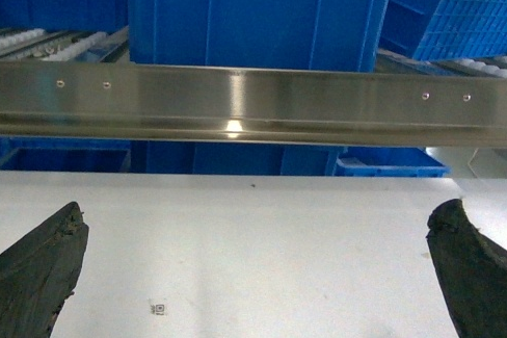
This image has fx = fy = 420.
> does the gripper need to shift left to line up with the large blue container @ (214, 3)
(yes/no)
Yes.
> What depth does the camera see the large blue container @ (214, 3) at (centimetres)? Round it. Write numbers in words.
Fifty-one centimetres.
